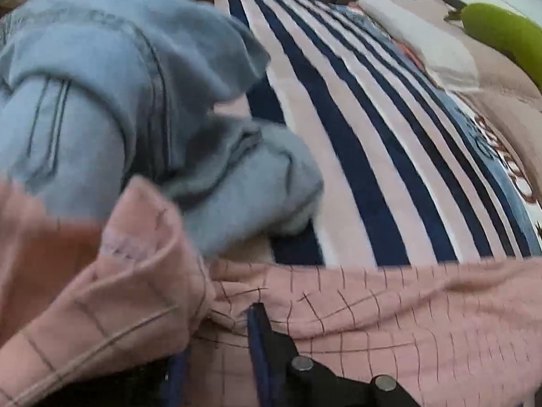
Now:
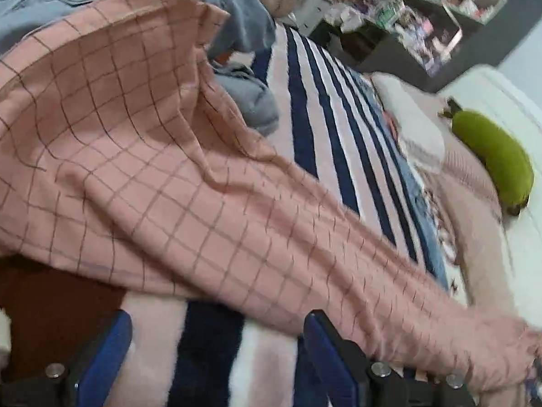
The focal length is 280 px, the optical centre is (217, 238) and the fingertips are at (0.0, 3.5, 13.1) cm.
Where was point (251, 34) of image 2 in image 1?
[230, 73]
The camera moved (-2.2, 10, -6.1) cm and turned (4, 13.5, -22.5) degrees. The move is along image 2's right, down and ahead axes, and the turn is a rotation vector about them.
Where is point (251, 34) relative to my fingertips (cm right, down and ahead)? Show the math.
In image 1: (230, 73)
Lens distortion: too large to triangulate
Depth ≈ 19.1 cm
Right of the camera ≈ 2.9 cm
Down from the camera ≈ -17.4 cm
Offset = (right, down, depth) - fingertips = (2.9, -17.4, 19.1) - (0.0, 3.5, 13.1) = (2.9, -20.9, 6.0) cm
Between the fingers? no
